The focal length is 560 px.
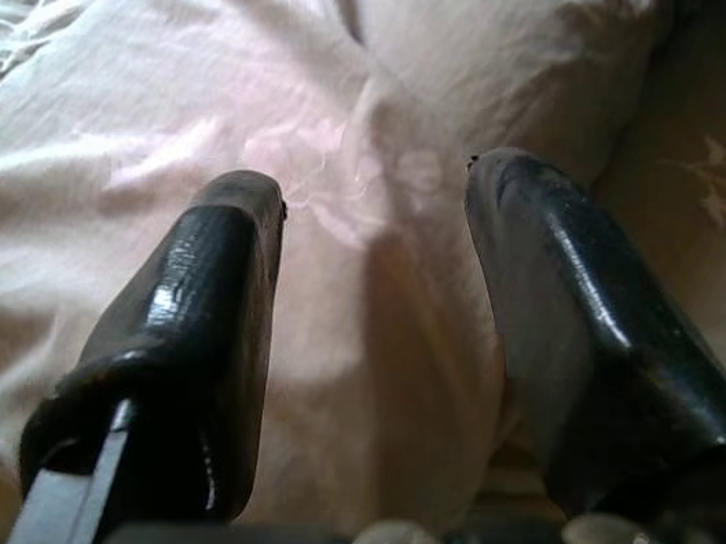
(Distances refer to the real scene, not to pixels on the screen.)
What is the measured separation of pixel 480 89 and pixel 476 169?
17.8cm

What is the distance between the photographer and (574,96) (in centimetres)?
27.5

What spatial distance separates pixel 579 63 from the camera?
276mm

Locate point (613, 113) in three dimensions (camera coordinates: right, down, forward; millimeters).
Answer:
(140, -89, 305)

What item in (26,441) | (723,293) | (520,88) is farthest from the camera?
(723,293)

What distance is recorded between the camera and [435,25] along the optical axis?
0.28 metres

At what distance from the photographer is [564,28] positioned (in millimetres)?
276

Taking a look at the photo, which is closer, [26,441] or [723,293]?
[26,441]

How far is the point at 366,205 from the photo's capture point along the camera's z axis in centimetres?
19.9

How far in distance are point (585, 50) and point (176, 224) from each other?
269 mm

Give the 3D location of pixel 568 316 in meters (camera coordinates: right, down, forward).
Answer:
(0.023, 0.005, 0.061)

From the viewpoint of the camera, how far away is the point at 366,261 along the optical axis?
0.19 metres

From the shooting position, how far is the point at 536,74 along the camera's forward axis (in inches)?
10.43

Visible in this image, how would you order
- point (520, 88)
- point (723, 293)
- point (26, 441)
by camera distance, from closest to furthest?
point (26, 441)
point (520, 88)
point (723, 293)

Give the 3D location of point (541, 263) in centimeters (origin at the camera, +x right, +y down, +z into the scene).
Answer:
(2.2, -0.1, 6.7)

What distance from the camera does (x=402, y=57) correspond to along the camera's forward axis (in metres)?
0.27

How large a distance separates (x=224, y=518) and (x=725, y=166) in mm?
427

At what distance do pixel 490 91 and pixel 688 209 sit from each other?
201 mm

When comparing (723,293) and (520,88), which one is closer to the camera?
(520,88)

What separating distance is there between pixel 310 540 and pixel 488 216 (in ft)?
0.18

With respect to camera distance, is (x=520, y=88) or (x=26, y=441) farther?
(x=520, y=88)

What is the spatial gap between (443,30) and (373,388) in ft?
0.63

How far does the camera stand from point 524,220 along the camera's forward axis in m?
0.07
